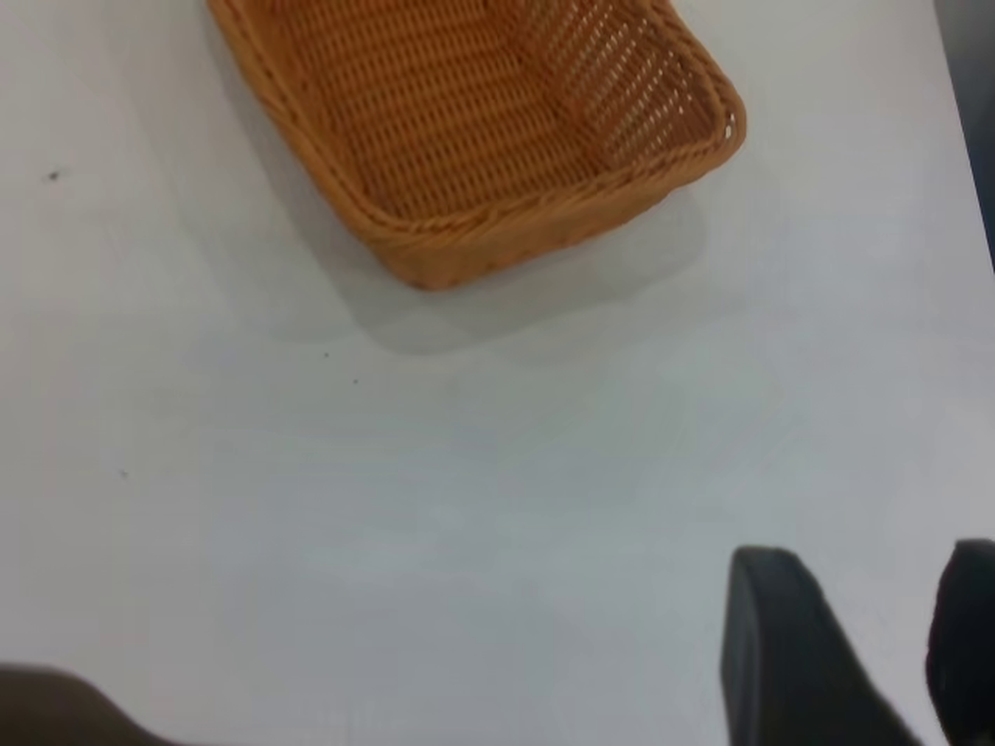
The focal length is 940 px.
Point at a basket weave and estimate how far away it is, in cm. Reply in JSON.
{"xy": [478, 135], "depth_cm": 52.3}
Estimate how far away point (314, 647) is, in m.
0.398
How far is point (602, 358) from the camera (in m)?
0.477
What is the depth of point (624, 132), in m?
0.511
